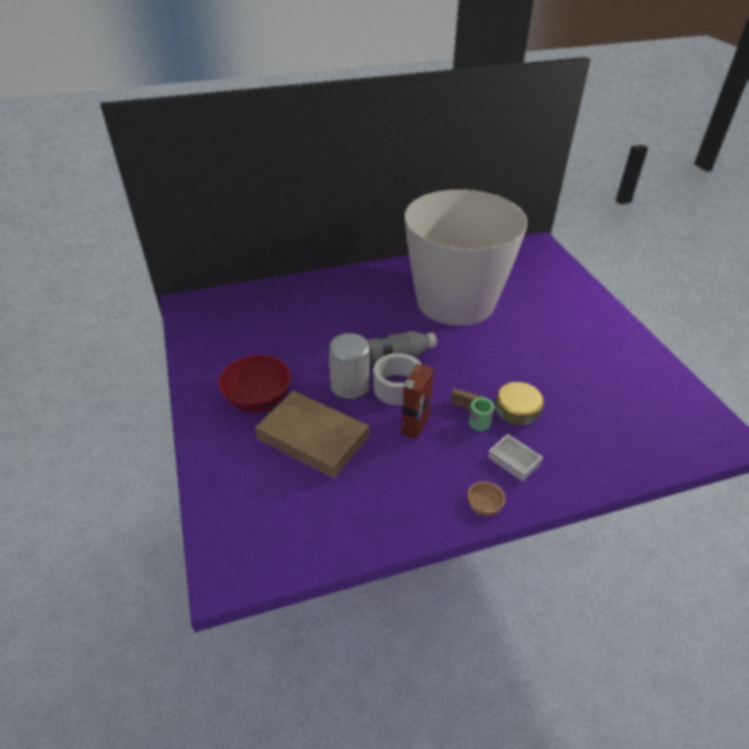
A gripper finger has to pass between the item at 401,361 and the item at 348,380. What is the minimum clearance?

1 cm

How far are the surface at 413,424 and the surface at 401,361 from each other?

17 cm

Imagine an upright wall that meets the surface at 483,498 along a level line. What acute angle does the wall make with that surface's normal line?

1°

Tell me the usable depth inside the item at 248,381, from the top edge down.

4 cm

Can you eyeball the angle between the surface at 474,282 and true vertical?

10°

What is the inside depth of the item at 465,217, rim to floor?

20 cm

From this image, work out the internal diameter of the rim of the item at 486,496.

5 cm

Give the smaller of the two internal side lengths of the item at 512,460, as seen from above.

5 cm

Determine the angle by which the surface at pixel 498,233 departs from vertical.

10°

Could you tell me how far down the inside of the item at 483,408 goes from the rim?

4 cm

